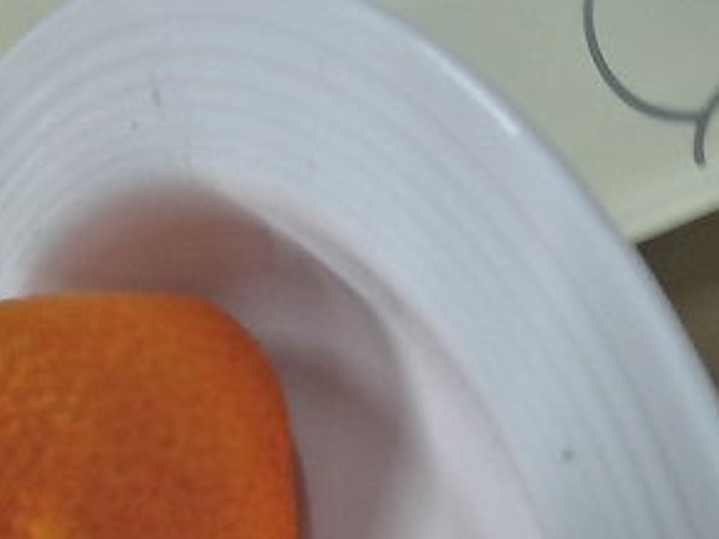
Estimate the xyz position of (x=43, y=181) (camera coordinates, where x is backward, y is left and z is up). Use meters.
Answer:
(-0.201, 0.052, 0.014)

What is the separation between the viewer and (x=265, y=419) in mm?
186

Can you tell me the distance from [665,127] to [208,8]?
0.348 ft

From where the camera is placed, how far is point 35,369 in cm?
16.5

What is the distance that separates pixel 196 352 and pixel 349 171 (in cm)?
5.1

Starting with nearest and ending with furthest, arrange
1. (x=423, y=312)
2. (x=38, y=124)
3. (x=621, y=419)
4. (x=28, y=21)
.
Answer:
(x=621, y=419), (x=423, y=312), (x=38, y=124), (x=28, y=21)

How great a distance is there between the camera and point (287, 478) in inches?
7.44

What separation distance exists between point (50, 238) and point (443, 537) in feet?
0.28

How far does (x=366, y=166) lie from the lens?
0.469ft

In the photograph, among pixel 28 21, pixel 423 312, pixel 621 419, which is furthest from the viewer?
pixel 28 21

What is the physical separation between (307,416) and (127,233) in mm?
41

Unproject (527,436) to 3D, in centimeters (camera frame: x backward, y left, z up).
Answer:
(-13.1, -1.9, -1.9)

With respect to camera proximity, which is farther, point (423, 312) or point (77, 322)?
point (77, 322)

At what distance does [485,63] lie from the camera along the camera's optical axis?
259 mm

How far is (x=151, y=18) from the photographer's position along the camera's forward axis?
0.17m

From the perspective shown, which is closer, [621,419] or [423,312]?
[621,419]

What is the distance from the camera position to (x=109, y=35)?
182mm

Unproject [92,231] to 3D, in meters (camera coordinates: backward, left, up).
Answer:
(-0.197, 0.043, 0.006)

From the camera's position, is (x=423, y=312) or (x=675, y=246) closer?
(x=423, y=312)

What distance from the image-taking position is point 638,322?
118 millimetres

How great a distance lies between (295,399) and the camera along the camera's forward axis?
0.627 feet

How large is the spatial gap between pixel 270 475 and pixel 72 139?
2.46 inches

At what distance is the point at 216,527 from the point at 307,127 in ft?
0.21
